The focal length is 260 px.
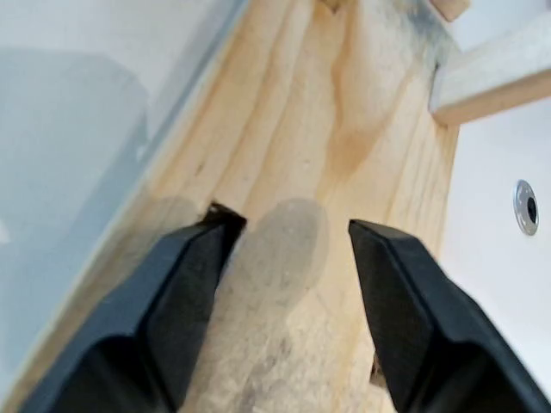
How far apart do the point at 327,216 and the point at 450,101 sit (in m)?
0.118

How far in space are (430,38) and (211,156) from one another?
0.183m

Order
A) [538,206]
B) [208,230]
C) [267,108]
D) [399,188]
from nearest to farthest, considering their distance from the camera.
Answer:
[208,230] < [267,108] < [399,188] < [538,206]

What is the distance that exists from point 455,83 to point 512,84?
0.031 metres

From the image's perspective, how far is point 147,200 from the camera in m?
0.085

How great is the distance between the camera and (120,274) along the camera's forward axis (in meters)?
0.078

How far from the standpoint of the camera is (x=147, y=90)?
100 mm

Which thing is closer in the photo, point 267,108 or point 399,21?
point 267,108

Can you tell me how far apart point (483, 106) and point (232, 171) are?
160 mm

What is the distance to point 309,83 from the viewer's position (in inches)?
4.85

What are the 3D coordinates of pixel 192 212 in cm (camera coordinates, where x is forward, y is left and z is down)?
(9.1, 3.0, -0.2)

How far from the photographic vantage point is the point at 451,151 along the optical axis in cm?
17.3

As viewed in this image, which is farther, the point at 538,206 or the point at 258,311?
the point at 538,206

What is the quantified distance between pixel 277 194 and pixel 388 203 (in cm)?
6.6

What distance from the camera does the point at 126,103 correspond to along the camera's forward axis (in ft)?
0.318

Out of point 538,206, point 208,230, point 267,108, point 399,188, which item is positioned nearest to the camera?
point 208,230

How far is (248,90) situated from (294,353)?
10.7 cm

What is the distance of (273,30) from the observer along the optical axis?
116 millimetres

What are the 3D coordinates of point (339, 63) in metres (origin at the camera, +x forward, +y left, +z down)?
(0.134, -0.031, -0.080)

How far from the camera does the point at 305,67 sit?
0.402 feet

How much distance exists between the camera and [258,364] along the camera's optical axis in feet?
0.314

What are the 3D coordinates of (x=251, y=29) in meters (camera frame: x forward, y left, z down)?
(0.111, 0.012, -0.080)

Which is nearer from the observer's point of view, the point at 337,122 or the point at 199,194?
the point at 199,194
